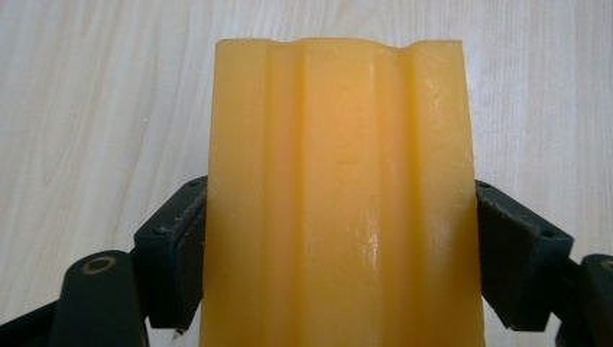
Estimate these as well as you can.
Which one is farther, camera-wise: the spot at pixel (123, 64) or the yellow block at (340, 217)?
the spot at pixel (123, 64)

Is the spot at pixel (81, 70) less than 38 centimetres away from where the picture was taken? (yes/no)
yes

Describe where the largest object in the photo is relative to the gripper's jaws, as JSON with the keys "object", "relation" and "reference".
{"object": "yellow-orange grooved block", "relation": "between", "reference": "two black gripper jaws"}

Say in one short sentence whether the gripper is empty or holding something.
The gripper is holding something.

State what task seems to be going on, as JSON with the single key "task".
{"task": "gripping a yellow-orange grooved block"}

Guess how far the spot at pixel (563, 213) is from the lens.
about 18.0 centimetres

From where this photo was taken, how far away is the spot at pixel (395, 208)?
about 7.7 centimetres

